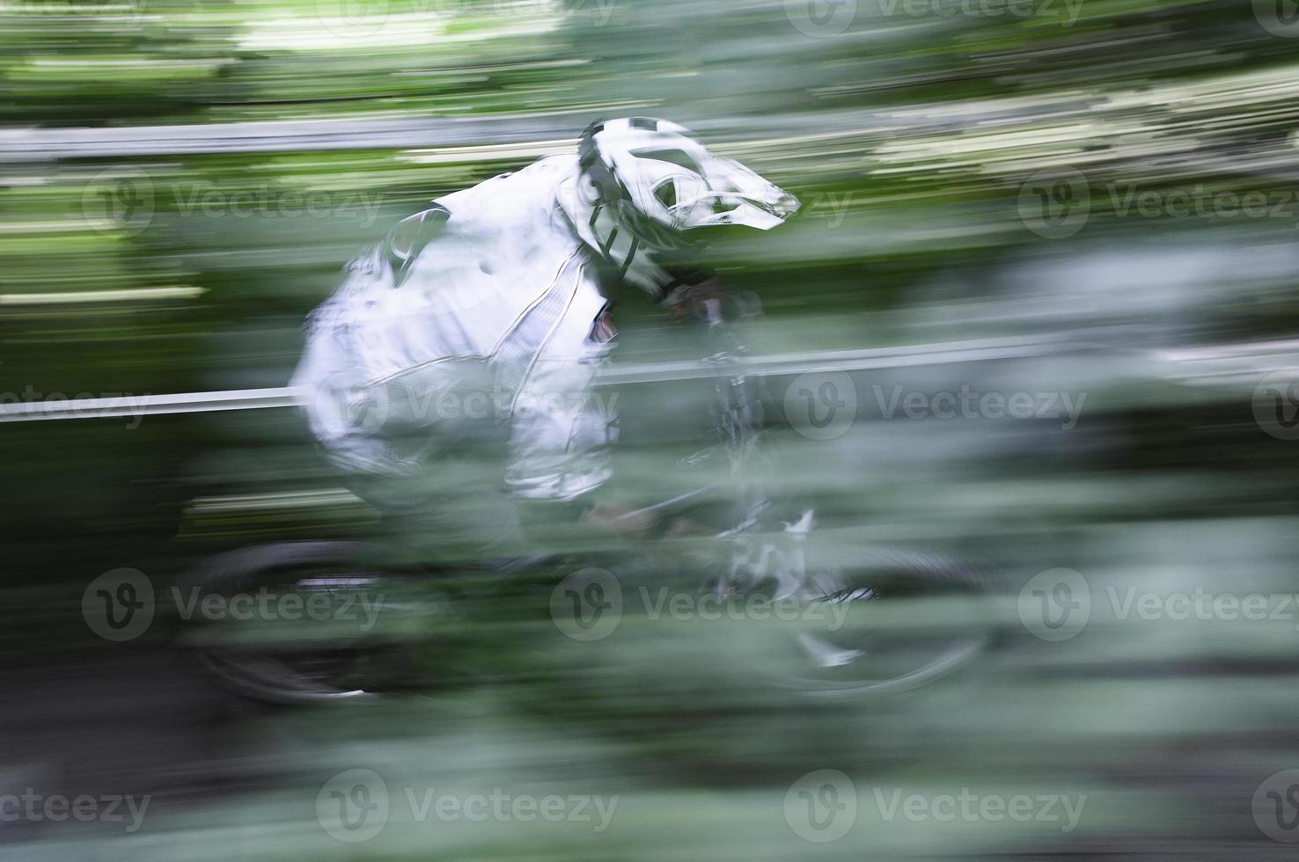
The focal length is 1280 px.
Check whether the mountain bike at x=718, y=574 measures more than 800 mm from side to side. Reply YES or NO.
NO
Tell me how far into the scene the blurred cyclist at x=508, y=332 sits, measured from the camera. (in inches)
Approximately 106.8 in
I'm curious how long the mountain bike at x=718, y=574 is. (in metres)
Approximately 1.503 m
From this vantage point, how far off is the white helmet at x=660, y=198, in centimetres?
Approximately 260.9 cm
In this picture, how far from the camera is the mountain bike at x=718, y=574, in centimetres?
Approximately 245.4 cm
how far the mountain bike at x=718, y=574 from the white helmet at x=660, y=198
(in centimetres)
Approximately 77.2 cm
